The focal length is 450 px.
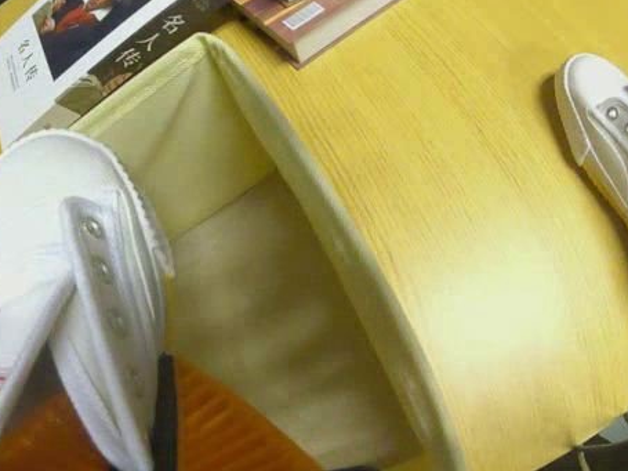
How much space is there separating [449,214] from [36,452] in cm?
31.3

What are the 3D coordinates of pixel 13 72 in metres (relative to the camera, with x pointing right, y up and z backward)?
(-0.293, 0.191, -0.354)

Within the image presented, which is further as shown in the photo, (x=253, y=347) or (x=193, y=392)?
(x=253, y=347)

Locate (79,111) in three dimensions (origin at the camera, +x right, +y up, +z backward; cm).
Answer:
(-20.8, 13.0, -35.5)

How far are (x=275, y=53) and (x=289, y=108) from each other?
2.51 inches

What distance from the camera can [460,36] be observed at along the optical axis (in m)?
0.353

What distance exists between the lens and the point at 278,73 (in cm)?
36.4

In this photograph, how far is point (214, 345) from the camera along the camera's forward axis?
34.3 centimetres

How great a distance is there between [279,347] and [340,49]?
282mm

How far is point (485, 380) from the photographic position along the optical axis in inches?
12.48

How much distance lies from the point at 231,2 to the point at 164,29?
70 millimetres

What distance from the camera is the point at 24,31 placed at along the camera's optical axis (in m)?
0.360

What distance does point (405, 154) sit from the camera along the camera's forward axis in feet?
1.129

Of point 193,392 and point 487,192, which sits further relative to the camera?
point 487,192

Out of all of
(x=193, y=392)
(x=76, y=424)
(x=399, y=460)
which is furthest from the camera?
(x=399, y=460)

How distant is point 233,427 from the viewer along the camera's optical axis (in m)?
0.106

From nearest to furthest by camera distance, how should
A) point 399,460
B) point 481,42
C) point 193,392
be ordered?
point 193,392 → point 399,460 → point 481,42

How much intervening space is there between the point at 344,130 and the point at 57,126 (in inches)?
10.23

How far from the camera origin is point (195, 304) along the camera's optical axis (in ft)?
1.139

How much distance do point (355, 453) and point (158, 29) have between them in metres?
0.422

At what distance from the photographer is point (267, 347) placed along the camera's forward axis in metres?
0.339

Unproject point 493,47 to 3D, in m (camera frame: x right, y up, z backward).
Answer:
(0.174, 0.174, -0.348)

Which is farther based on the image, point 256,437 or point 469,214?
point 469,214
